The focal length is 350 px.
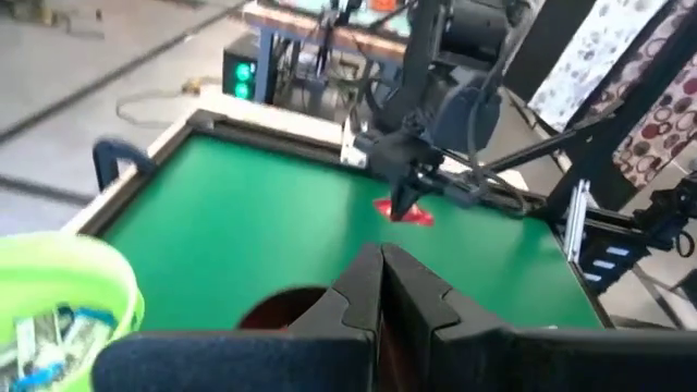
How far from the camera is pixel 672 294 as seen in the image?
6.542 ft

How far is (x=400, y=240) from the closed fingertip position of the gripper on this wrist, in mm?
469

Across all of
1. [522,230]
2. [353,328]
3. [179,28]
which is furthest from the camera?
[179,28]

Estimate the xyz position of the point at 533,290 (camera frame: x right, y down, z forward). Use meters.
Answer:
(0.288, 0.144, 0.553)

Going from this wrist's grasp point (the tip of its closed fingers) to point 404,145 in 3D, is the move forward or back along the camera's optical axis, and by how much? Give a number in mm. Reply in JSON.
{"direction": "forward", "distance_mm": 311}

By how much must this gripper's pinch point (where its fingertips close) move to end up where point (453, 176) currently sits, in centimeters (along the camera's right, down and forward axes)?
(11.5, -4.6, 32.0)

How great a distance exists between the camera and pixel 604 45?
115.02 inches

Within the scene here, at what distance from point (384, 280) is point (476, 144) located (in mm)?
298

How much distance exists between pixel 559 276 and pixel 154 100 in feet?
8.64

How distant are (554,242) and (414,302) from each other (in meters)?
0.71

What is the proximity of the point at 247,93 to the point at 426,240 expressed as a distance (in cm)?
193.7

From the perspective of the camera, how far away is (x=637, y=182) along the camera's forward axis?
234.7cm

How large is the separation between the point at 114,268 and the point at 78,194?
5.600 ft

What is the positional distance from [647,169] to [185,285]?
2.88m

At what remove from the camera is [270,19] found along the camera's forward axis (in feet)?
4.99

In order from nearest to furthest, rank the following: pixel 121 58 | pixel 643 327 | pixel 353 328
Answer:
pixel 353 328 → pixel 643 327 → pixel 121 58

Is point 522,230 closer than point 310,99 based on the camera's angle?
Yes

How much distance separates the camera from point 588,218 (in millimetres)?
745

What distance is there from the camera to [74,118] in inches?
81.35

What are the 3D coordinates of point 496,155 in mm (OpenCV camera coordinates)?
(1163, -350, 2818)

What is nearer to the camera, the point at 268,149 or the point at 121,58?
the point at 268,149

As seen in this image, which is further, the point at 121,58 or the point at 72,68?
the point at 121,58

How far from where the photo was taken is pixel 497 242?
62.6 centimetres

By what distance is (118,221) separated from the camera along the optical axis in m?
0.47

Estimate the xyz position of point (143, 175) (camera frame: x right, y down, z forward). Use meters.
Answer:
(-0.313, -0.035, 0.529)

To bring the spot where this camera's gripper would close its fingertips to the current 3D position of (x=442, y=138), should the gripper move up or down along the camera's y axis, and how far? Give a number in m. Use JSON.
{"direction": "up", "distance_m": 0.078}

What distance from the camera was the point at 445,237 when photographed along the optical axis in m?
0.60
